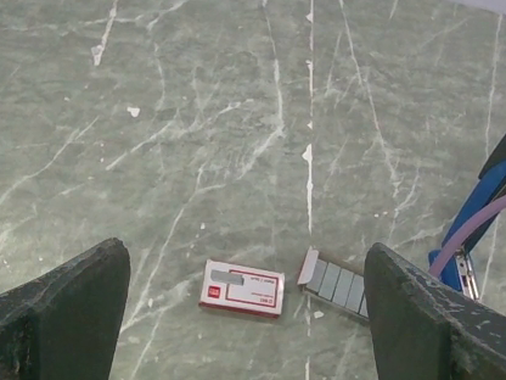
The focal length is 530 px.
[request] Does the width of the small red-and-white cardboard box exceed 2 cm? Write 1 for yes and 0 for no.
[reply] 1
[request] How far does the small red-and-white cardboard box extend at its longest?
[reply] 6.8 cm
